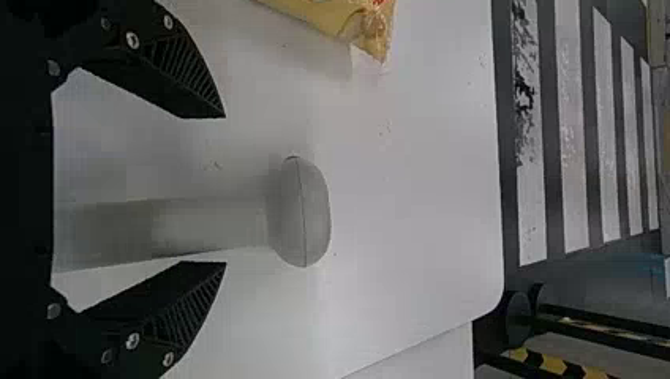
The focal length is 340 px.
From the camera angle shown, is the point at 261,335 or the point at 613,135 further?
the point at 613,135

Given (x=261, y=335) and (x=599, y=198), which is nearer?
(x=261, y=335)

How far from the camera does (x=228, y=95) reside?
0.778ft

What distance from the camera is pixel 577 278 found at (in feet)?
8.885

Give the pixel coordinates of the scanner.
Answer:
(304,212)

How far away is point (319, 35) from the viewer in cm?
28.8

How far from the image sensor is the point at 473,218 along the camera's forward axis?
1.378 ft

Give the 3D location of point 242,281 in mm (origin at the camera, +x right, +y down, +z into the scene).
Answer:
(-68, 65, 239)

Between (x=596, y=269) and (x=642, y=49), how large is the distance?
3407 mm

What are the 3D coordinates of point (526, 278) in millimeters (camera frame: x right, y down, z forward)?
(1178, 574, 2154)

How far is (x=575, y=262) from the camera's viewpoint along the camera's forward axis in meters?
2.689

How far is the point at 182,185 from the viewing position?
0.712ft

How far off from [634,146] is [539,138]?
2.678m

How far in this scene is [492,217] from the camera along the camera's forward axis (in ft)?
1.467

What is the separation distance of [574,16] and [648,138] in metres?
2.714

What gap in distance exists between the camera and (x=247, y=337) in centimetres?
23.9

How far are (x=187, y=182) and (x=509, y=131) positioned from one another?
2218mm

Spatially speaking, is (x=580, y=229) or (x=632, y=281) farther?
(x=632, y=281)
